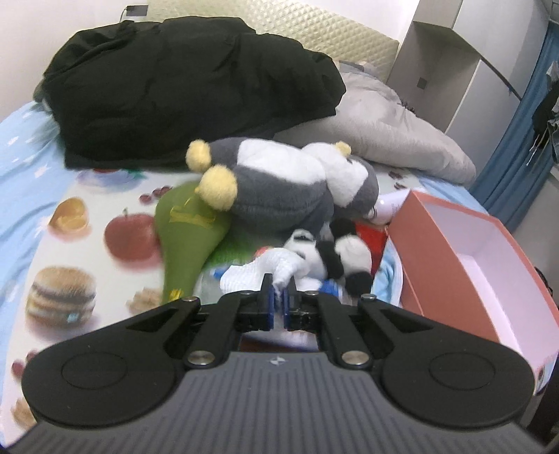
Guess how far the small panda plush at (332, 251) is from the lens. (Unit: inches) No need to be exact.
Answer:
approx. 11 inches
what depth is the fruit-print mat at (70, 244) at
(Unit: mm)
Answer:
approx. 259 millimeters
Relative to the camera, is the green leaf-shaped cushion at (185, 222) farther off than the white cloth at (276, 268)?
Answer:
yes
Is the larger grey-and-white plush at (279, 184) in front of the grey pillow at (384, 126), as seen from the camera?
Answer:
yes
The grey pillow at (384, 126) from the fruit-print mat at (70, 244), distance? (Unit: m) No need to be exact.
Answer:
approx. 0.72 meters
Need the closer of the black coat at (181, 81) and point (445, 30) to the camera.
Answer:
the black coat at (181, 81)
